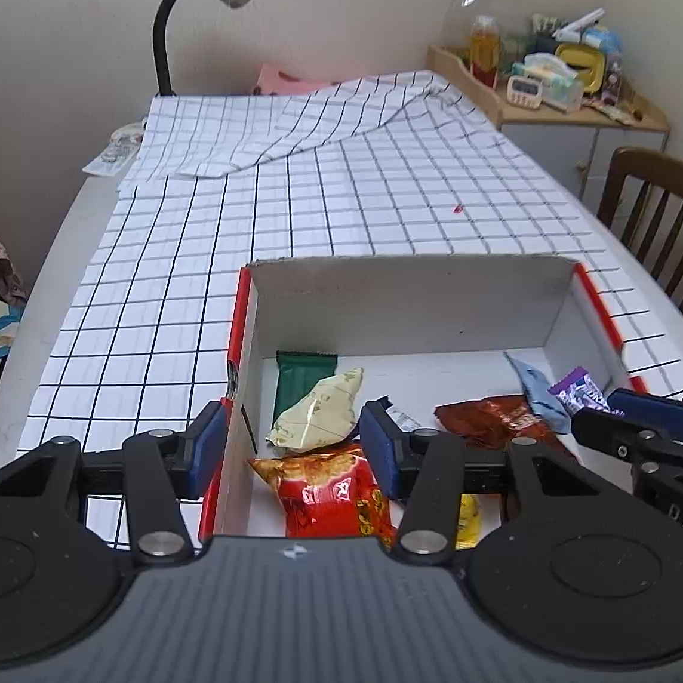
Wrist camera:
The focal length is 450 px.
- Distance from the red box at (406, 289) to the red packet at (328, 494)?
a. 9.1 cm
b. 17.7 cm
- b
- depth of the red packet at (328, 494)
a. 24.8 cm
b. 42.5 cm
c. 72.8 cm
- a
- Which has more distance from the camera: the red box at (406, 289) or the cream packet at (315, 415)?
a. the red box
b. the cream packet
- a
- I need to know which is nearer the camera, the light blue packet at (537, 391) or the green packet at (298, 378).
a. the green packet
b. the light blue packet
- b
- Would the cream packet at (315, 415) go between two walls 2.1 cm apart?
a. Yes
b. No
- b
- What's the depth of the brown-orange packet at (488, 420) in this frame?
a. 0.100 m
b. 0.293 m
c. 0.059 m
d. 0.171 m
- b
